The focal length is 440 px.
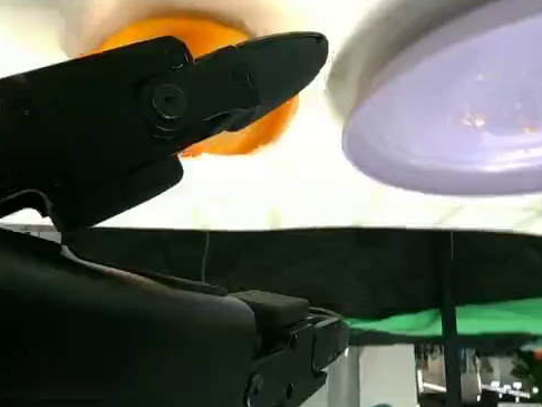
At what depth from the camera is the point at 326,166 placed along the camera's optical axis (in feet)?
1.134

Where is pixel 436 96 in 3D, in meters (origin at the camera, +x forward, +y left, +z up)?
(0.231, -0.087, 0.057)

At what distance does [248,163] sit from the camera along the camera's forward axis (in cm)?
34.3

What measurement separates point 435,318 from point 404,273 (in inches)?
4.01

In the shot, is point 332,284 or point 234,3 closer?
point 234,3

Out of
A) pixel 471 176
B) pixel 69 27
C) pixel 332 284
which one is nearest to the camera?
pixel 69 27

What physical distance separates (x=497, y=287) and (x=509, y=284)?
0.020 metres

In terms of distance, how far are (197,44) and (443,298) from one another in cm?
74.7

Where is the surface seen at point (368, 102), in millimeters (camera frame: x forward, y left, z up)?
(198, -44, 46)

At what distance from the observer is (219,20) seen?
0.611ft

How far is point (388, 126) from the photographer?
0.255 m

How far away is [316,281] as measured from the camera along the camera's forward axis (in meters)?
0.793

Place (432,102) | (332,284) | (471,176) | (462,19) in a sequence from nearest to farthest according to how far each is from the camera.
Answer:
1. (462,19)
2. (432,102)
3. (471,176)
4. (332,284)

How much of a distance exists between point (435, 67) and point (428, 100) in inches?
1.22

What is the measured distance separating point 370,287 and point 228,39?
2.233 feet

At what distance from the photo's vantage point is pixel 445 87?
0.224m

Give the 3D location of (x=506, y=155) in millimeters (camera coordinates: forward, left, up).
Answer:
(283, -152, 31)

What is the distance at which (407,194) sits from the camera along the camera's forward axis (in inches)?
16.06

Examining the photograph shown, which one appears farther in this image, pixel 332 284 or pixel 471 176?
pixel 332 284

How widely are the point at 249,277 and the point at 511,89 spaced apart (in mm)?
635

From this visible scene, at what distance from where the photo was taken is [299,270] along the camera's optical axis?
0.803 meters

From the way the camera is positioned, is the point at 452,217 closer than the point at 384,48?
No

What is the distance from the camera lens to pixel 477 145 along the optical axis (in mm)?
276
